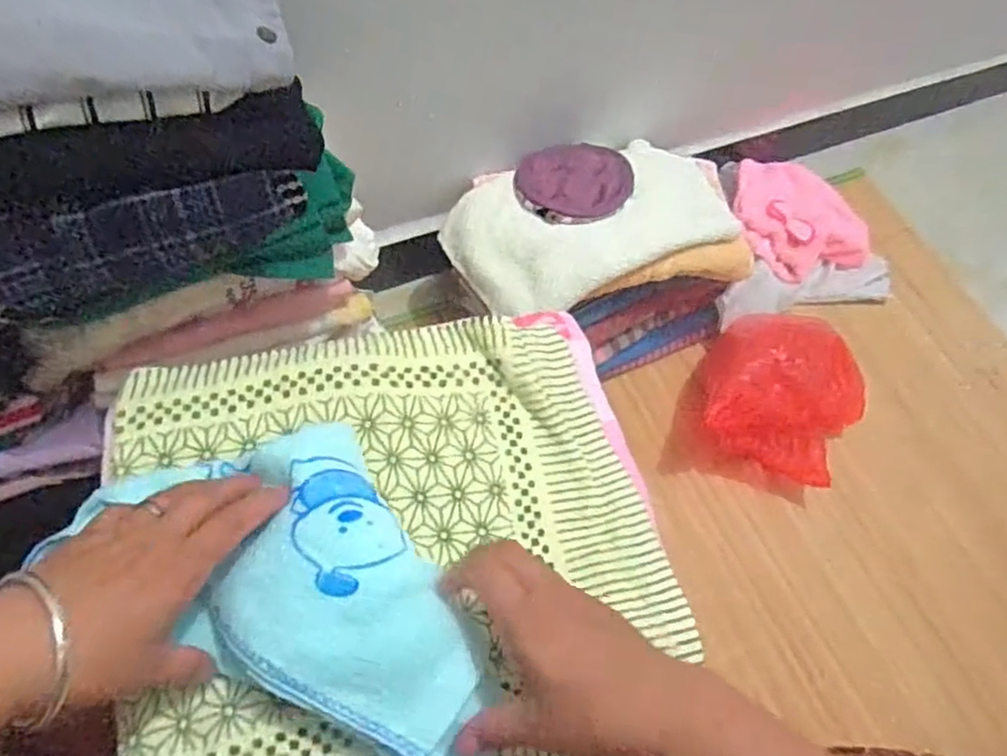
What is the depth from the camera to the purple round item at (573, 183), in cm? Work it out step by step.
Edge pixels: (512, 187), (634, 179)
Physical size across the line of sight: about 14.5 cm
Size in the image = sqrt((634 - 512)^2 + (187 - 179)^2) = 122 px
Focal length: about 670 px
Distance from the camera = focal length * physical size / size in the image = 670 * 14.5 / 122 = 79.6 cm
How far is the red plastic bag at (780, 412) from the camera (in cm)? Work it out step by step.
Edge pixels: (793, 315), (793, 483)
Physical size across the line of sight: about 21.2 cm
Size in the image = 483 - 315 = 168 px
Distance from the camera = focal length * physical size / size in the image = 670 * 21.2 / 168 = 84.5 cm
